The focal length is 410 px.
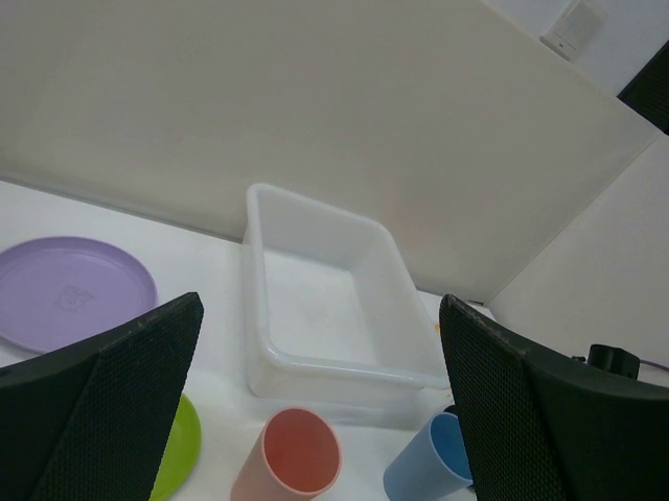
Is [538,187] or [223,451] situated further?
[538,187]

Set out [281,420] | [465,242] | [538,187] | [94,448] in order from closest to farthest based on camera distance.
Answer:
[94,448], [281,420], [538,187], [465,242]

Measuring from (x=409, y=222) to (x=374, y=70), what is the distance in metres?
0.338

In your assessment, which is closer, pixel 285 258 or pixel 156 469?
pixel 156 469

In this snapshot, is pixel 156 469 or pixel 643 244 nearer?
pixel 156 469

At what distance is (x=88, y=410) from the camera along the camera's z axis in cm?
8.1

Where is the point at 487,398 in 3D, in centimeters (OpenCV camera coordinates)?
(3.8, 3.5, 10.0)

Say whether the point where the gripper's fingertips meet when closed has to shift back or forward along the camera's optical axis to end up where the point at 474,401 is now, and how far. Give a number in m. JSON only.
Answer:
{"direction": "back", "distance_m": 0.040}

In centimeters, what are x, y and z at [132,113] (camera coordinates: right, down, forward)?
(-31.2, -21.8, 62.9)

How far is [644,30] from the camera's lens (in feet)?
2.419

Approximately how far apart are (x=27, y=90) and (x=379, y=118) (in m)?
0.535

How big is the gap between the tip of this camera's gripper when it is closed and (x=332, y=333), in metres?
0.595

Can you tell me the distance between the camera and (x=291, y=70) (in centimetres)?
63.3

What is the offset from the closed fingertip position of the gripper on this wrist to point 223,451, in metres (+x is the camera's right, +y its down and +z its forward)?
(-0.128, 0.220, 0.340)

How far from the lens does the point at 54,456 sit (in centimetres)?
7.2

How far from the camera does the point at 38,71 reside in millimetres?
568

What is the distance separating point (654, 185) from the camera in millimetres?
840

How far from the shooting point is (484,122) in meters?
0.760

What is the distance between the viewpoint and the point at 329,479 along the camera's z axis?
1.299 ft

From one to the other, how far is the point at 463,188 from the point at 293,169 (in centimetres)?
36.1

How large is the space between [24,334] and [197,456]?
24.8 centimetres

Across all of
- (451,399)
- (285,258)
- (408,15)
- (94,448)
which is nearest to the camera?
(94,448)

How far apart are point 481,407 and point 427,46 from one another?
0.668m

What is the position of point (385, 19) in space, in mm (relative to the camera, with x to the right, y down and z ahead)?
(76, -353, 611)

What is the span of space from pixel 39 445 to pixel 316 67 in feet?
2.150

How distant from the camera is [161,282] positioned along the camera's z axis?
63.3 cm

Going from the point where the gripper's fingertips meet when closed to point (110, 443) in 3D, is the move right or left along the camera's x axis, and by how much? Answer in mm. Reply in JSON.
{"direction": "left", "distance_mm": 43}
